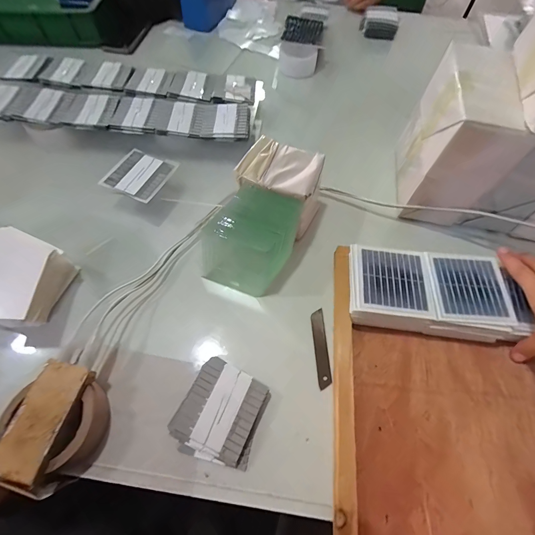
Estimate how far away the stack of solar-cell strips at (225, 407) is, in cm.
33.4
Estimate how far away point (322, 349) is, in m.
0.386
